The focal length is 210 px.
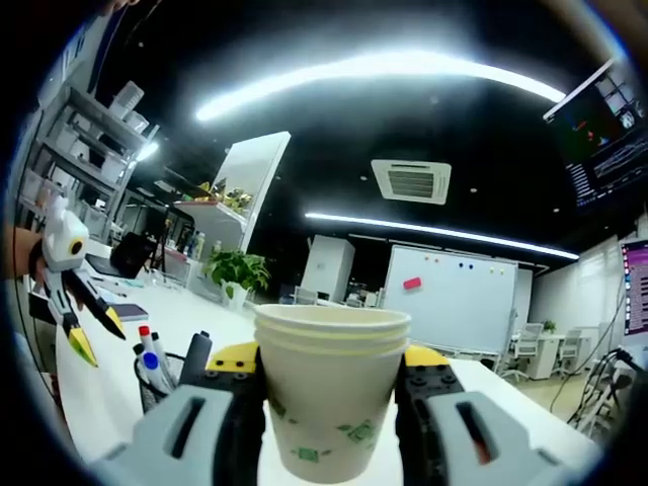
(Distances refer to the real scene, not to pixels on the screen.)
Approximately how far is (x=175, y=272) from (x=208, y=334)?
1160mm

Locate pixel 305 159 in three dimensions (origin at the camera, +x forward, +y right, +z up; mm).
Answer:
(3000, -424, 1255)

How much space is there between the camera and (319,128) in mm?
2315

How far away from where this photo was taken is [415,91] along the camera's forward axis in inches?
57.76

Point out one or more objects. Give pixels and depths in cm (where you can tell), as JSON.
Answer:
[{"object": "pen holder", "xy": [152, 390]}, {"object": "whiteboard", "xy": [461, 297], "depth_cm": 111.7}, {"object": "paper cups", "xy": [330, 390], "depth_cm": 6.1}]

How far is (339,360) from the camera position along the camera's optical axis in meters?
0.061

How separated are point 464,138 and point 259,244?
4716 mm

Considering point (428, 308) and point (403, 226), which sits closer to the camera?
point (428, 308)

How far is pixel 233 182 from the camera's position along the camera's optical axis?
1617 mm

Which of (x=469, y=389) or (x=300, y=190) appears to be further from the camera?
(x=300, y=190)

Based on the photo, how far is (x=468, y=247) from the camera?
4447 millimetres

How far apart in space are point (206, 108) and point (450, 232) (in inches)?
182.72

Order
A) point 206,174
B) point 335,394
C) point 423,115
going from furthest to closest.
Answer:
point 206,174
point 423,115
point 335,394

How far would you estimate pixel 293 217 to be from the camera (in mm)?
5348

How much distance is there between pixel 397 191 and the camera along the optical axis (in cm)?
287.5

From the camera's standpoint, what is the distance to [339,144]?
2512 millimetres

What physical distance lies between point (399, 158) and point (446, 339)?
208.5cm

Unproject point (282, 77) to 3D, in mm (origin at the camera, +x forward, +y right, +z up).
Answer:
(1477, -464, 1520)
